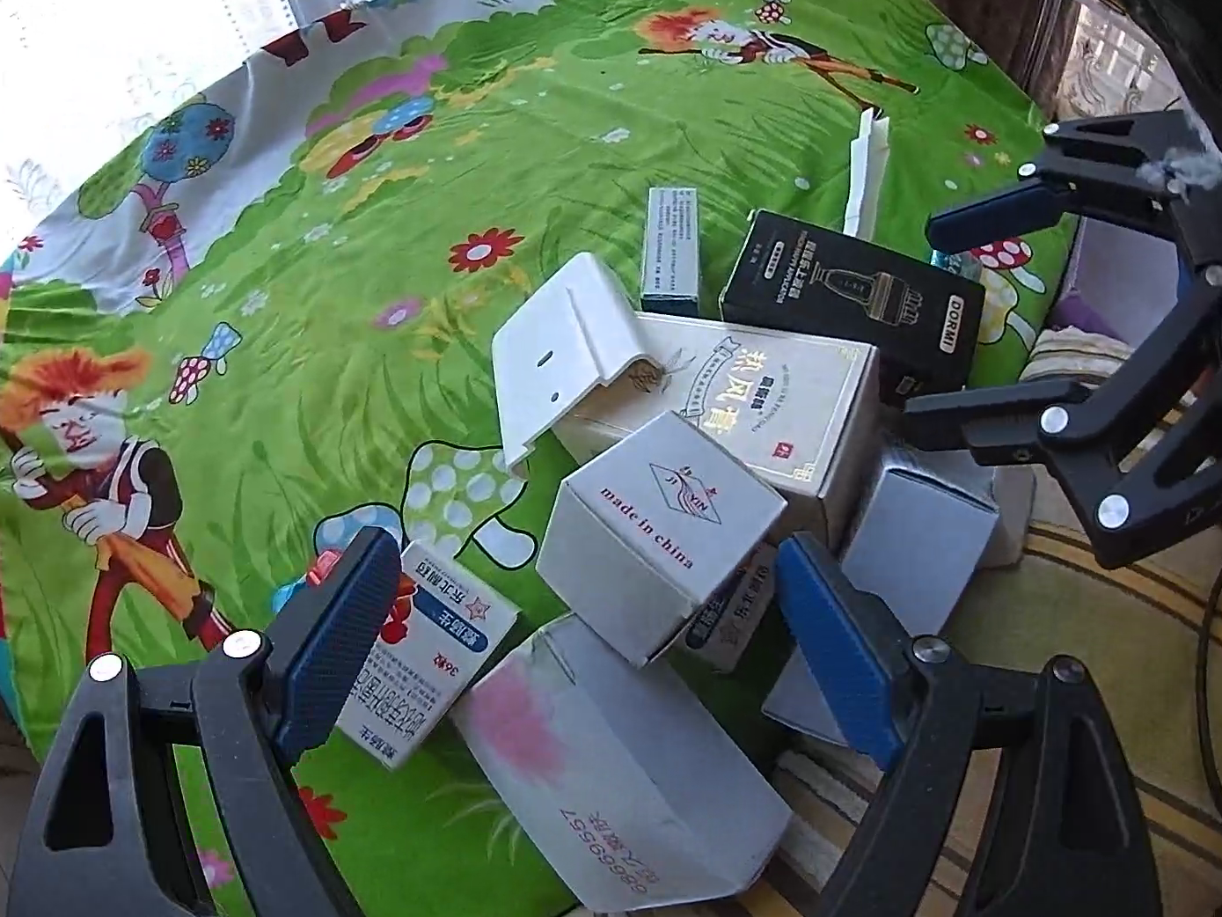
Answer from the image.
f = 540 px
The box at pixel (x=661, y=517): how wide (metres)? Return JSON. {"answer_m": 0.055}
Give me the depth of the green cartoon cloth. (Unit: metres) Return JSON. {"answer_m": 0.268}
